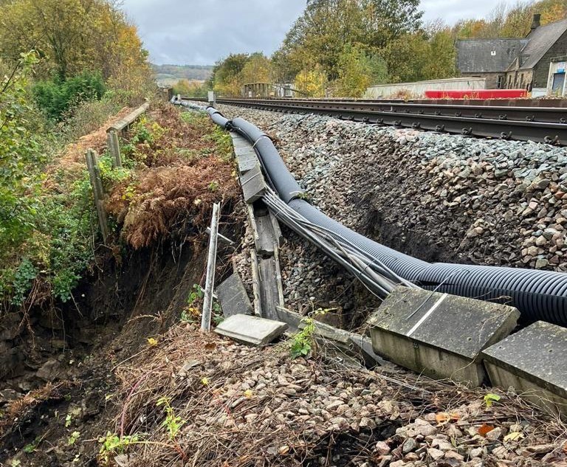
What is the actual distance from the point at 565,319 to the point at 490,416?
97cm

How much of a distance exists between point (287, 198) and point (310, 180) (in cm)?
98

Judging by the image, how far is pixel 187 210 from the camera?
287 inches

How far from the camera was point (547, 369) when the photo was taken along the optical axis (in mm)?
2238

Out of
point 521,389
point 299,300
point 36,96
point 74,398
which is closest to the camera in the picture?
point 521,389

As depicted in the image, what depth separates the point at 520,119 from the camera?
20.9ft

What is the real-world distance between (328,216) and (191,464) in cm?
393

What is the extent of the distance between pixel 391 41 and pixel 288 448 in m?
42.6

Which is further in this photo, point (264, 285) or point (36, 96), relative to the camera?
point (36, 96)

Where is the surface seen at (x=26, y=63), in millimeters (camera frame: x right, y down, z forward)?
(-3381, -2241, 5535)

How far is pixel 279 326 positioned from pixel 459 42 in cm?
5035

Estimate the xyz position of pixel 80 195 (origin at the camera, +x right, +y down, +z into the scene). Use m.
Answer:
(-3.92, -0.73, 8.15)

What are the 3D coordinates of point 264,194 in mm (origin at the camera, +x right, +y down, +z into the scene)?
(-295, -613, 6598)

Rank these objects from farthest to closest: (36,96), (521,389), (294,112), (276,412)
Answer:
(36,96), (294,112), (276,412), (521,389)

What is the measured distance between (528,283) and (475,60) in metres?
50.0

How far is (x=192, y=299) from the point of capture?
18.2ft

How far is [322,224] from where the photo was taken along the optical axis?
5324mm

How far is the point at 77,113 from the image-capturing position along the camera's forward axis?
15.8 meters

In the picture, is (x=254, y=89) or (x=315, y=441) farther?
(x=254, y=89)

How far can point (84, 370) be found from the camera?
657cm

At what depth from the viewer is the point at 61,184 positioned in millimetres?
8906

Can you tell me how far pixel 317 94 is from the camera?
3014cm
